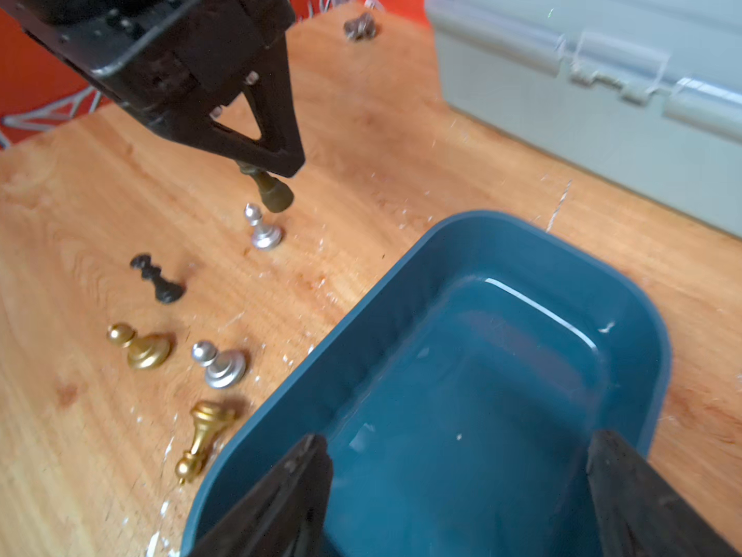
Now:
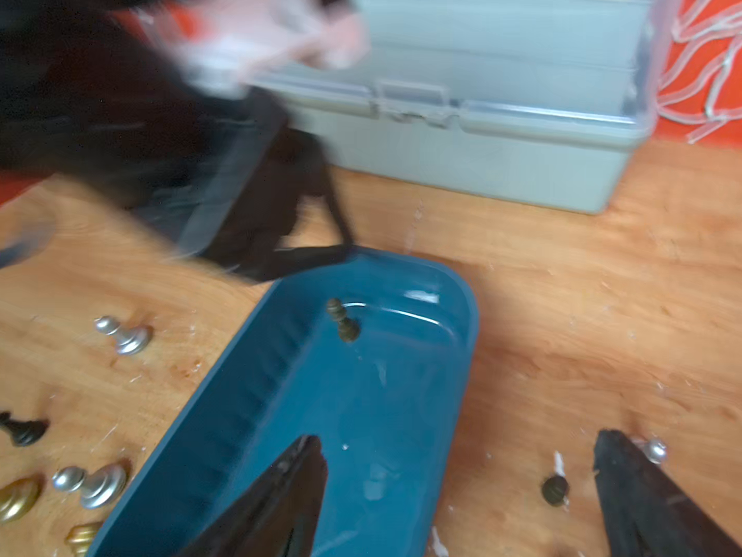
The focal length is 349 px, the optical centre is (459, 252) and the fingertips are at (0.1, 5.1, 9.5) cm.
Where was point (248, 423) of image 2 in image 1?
[366, 371]
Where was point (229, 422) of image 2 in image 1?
[353, 363]
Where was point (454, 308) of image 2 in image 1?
[607, 322]
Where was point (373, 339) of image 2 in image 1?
[499, 325]
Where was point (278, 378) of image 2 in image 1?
[402, 334]
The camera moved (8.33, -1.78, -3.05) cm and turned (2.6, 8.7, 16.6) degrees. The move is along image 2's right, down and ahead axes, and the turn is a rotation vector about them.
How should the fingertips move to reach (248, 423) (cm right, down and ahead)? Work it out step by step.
Match in image 1: (366, 371)
Lens distortion: small
With the camera's turn undone = (366, 371) rotated by (-2.6, -8.7, -16.6) degrees = (349, 426)
Parallax in x = 349 − 248 = 101 px
Pixels from centre = 349 − 459 = -110 px
Depth = (focal length × move right − pixels from centre × move ahead) / parallax = (349 × 8.33 − (-110) × (-3.05)) / 101 = (2907.17 − 335.5) / 101 = 2571.67 / 101 = 25.5 cm
Right of the camera ≈ -15.5 cm
Down from the camera ≈ 11.7 cm
From the fingertips = (right, down, depth) − fingertips = (-15.5, 11.7, 25.5) − (0.1, 5.1, 9.5) = (-15.6, 6.6, 16.0) cm
Between the fingers? no
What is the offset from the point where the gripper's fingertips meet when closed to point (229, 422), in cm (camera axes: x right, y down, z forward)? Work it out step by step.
Match in image 1: (353, 363)
Lens distortion: small
With the camera's turn undone = (353, 363) rotated by (-2.6, -8.7, -16.6) degrees = (332, 423)
Parallax in x = 332 − 229 = 103 px
Pixels from centre = 332 − 459 = -127 px
Depth = (focal length × move right − pixels from centre × move ahead) / parallax = (349 × 8.33 − (-127) × (-3.05)) / 103 = (2907.17 − 387.35) / 103 = 2519.82 / 103 = 24.5 cm
Right of the camera ≈ -16.1 cm
Down from the camera ≈ 11.2 cm
From the fingertips = (right, down, depth) − fingertips = (-16.1, 11.2, 24.5) − (0.1, 5.1, 9.5) = (-16.2, 6.1, 15.0) cm
Between the fingers? no
